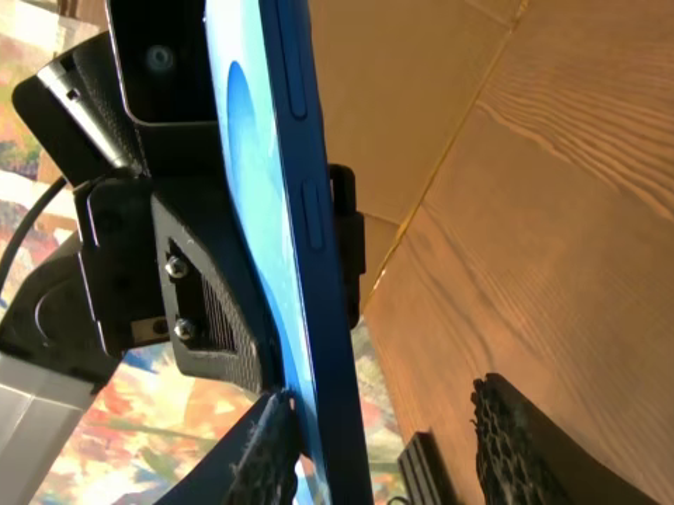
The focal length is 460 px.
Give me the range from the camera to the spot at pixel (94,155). Around 22.3 cm.
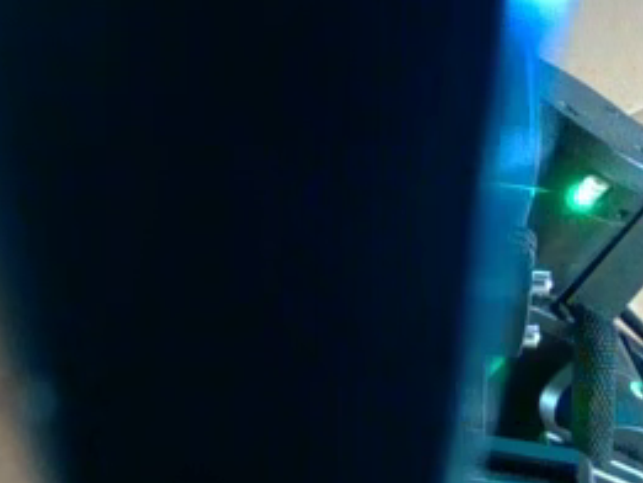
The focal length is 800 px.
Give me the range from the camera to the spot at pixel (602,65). Around 91.2 cm.
